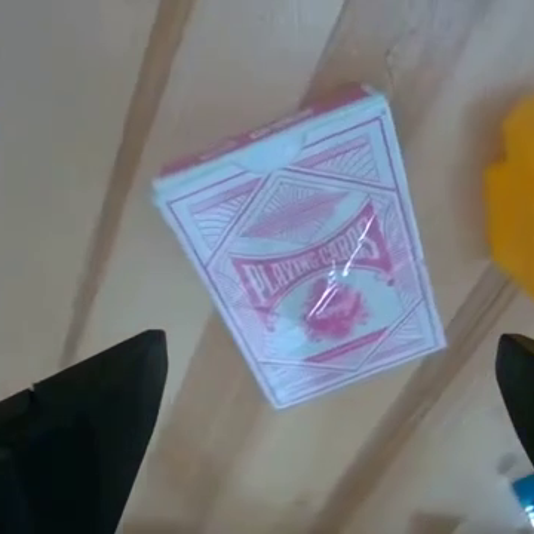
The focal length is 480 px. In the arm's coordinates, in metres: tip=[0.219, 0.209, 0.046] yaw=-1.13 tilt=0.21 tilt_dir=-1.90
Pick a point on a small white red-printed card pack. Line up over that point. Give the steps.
Small white red-printed card pack: at (284, 205)
Spot straight below the gripper: (307, 275)
Offset right in the picture: about -0.007 m
Offset up in the picture: about 0.022 m
Picture right, in the arm's axes = (cos(yaw), sin(yaw)) = (cos(-1.13), sin(-1.13)) = (0.427, -0.904)
Picture up, in the arm's axes = (-sin(yaw), cos(yaw)) = (0.904, 0.427)
Move = offset right * picture right + offset up * picture up = -0.007 * (0.427, -0.904) + 0.022 * (0.904, 0.427) = (0.017, 0.016) m
New position = tip + move = (0.219, 0.209) + (0.017, 0.016) = (0.236, 0.225) m
Length of the move = sqrt(0.017^2 + 0.016^2) = 0.023 m
Lined up already (within 0.02 m)? 0.023 >= 0.02, so no
